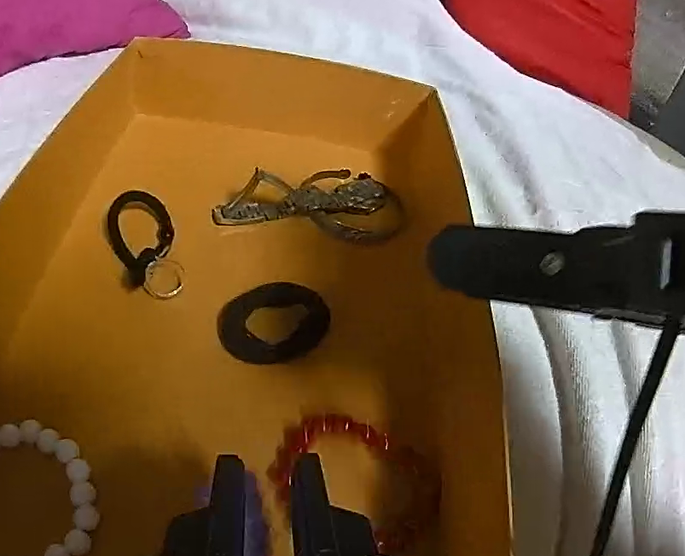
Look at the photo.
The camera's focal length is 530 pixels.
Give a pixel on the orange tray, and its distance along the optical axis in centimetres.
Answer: column 159, row 73, 31.4 cm
